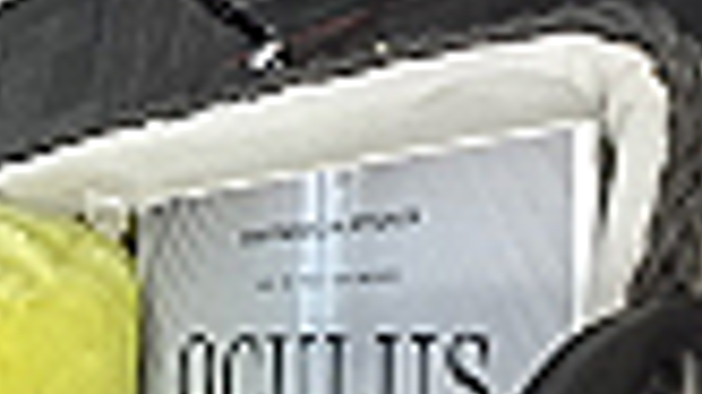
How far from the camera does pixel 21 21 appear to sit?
1.88 metres

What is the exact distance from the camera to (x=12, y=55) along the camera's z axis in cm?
185.0

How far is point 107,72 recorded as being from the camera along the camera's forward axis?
1.57 meters

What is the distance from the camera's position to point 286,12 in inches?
51.23

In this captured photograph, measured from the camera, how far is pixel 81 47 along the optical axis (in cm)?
166.9

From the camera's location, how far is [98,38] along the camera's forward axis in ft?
5.36

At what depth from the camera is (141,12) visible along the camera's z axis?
1568mm
